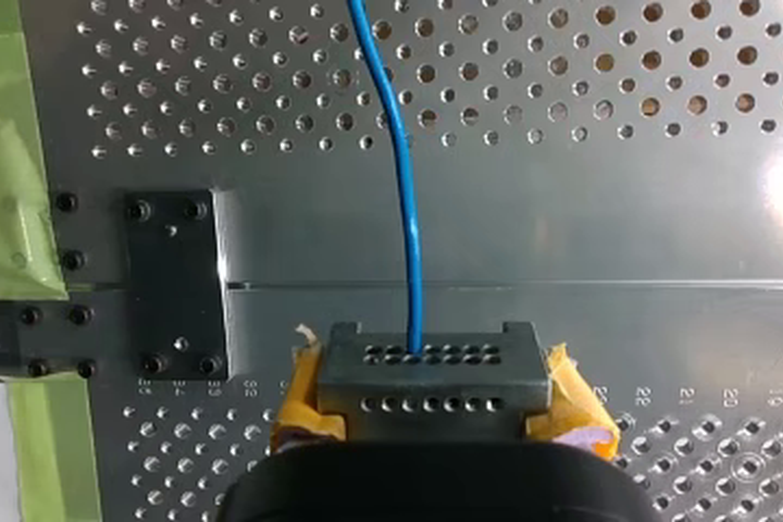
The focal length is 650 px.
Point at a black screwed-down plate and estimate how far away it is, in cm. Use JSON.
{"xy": [172, 283], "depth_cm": 34.0}
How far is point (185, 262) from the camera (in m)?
0.34
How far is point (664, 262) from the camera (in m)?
0.30
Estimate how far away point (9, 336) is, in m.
0.37
